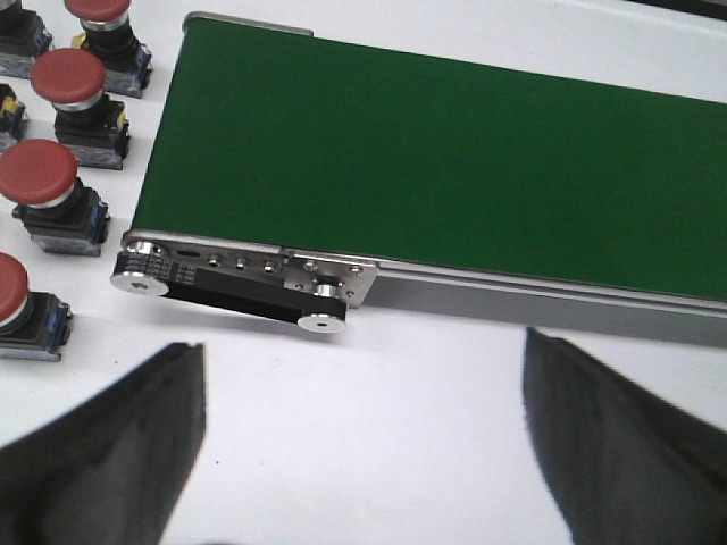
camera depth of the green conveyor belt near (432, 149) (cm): 33.1
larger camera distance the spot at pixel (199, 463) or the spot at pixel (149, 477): spot at pixel (199, 463)
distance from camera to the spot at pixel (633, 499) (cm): 8.1
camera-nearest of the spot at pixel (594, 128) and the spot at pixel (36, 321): spot at pixel (36, 321)
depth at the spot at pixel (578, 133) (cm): 35.2
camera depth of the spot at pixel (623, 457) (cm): 8.4
